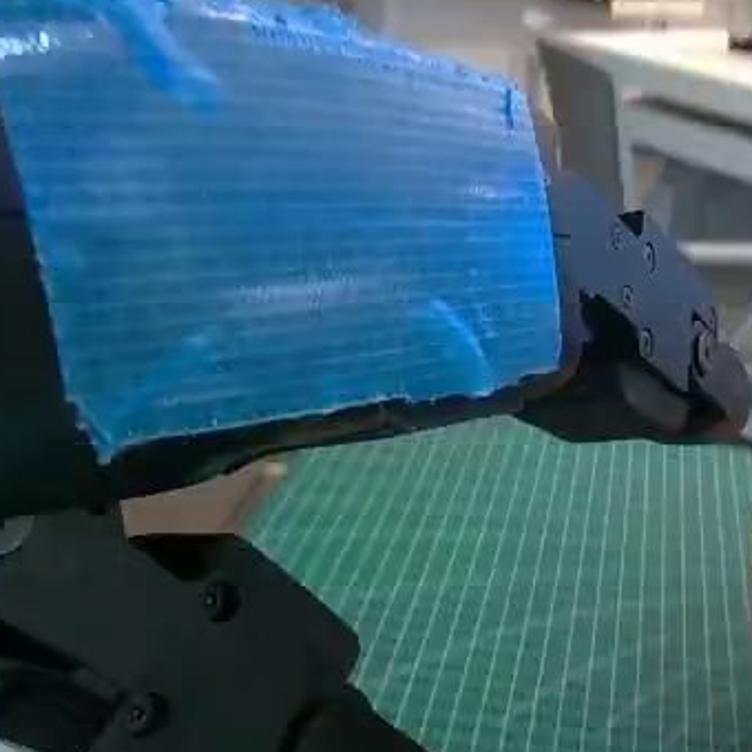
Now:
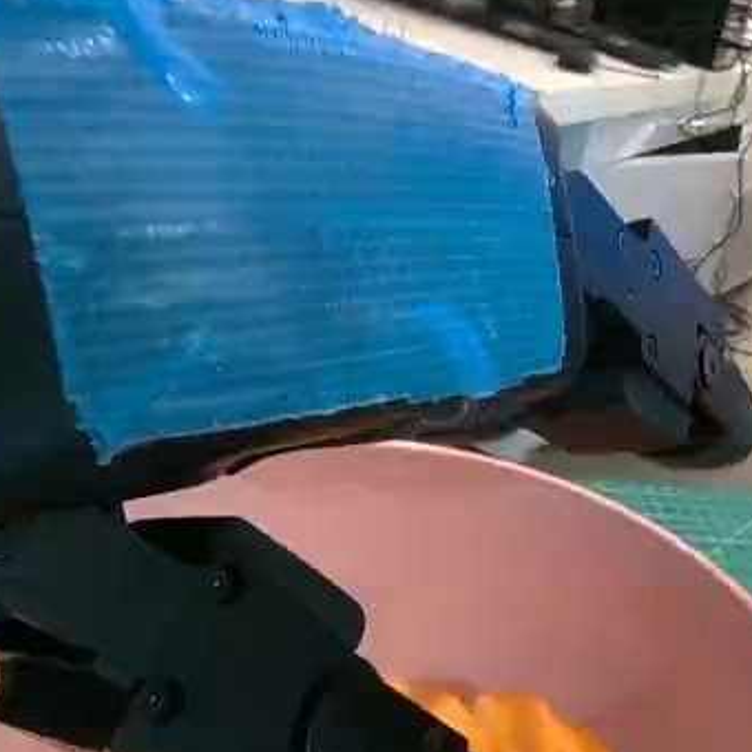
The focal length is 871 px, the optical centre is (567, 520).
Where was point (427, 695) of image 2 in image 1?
out of view
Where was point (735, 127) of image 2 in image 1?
out of view
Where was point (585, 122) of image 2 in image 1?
out of view
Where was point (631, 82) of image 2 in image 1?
out of view
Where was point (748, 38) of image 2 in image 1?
out of view
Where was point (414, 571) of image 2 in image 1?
out of view
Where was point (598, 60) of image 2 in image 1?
out of view
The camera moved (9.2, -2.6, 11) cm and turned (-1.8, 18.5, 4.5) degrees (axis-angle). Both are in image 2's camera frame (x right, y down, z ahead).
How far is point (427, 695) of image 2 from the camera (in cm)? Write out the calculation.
In image 1: out of view, so can't triangulate
Depth: about 21.8 cm
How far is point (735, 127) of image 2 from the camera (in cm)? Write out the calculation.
In image 1: out of view, so can't triangulate
Depth: about 179.9 cm
